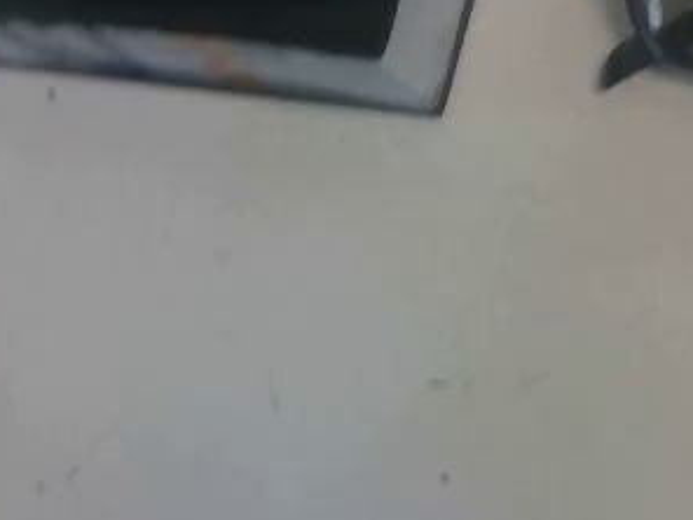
is the spot at pixel (47, 258) further away than 0.9 metres from cam
Answer: no
how far the spot at pixel (47, 258) from the spot at pixel (50, 174)
Answer: ~0.028 metres
The spot at pixel (160, 511) is how far from the camera?
Answer: ~0.409 metres
Measure how far the spot at pixel (371, 158) and the spot at pixel (101, 286) are from each other.
Answer: ~0.098 metres
Tell me if the spot at pixel (352, 319) is beyond 0.16 metres from the camera.
Answer: yes
Can you measure the spot at pixel (333, 352) to the spot at pixel (160, 511)?
Answer: ~0.071 metres
Which lies at the greater depth: the spot at pixel (333, 352) or the spot at pixel (50, 174)?
Answer: the spot at pixel (50, 174)
depth from camera for the spot at pixel (101, 286)
Answer: ~0.441 metres
